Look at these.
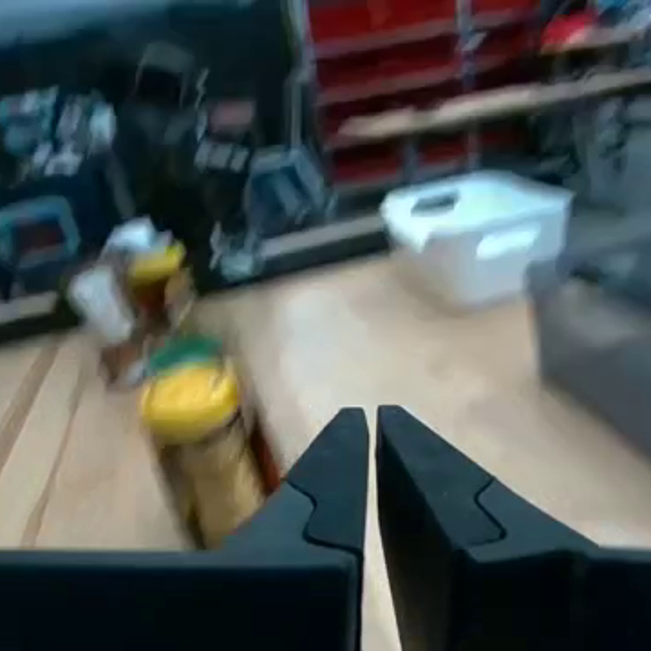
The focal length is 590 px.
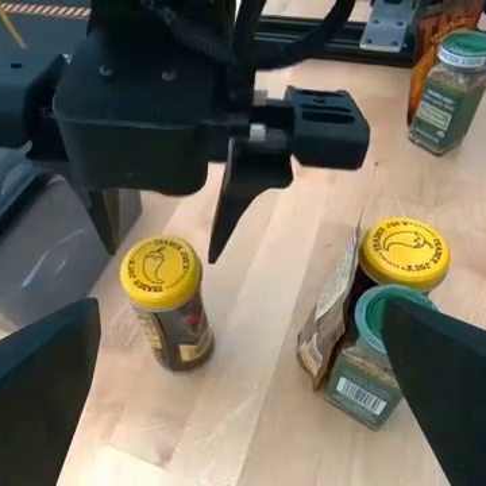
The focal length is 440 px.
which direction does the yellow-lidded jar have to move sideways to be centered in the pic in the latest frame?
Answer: Left.
